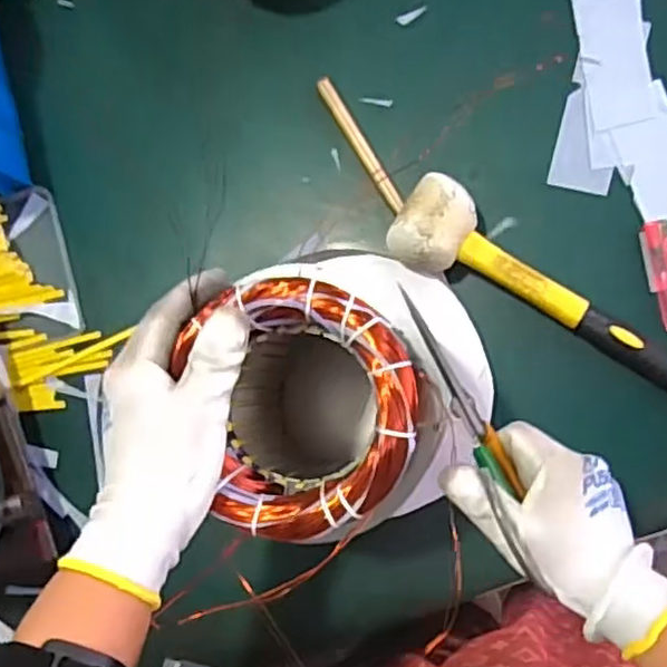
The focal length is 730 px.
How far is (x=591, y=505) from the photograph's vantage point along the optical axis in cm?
37.2

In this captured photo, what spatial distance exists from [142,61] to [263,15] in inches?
3.97

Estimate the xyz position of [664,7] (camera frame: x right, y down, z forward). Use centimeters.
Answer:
(23.6, -22.4, 54.8)

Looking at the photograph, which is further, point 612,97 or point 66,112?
point 66,112

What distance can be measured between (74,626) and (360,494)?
14.9 centimetres

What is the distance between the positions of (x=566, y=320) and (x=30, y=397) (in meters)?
0.42

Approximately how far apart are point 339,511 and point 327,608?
0.771 feet

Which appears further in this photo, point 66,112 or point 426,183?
point 66,112

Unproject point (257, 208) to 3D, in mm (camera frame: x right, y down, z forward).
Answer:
(-56, -90, 597)

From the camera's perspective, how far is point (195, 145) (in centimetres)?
60.9

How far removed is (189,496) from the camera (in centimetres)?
36.4

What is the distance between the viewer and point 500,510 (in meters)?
0.36

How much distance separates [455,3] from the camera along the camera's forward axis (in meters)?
0.58

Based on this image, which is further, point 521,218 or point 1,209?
point 1,209

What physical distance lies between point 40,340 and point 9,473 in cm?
10.9

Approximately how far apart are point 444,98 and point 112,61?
10.19 inches

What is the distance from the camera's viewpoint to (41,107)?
64.0cm

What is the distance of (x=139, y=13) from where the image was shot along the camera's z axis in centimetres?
62.5

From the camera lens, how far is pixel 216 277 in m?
0.42

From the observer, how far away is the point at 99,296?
61.5 cm

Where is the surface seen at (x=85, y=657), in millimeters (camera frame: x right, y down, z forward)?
(-109, 144, 311)
